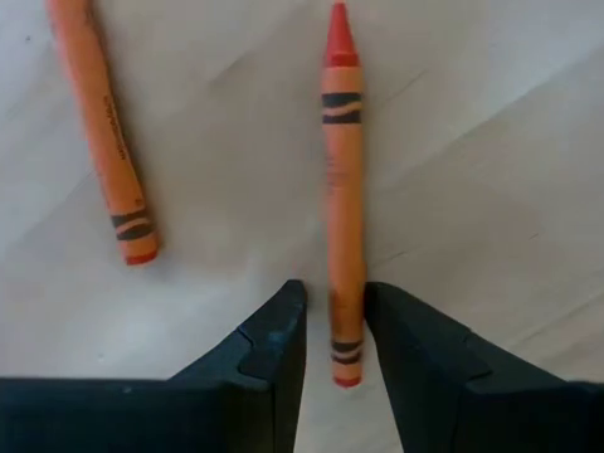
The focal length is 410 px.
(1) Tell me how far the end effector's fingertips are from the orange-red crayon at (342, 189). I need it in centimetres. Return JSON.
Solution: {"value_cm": 3.4}
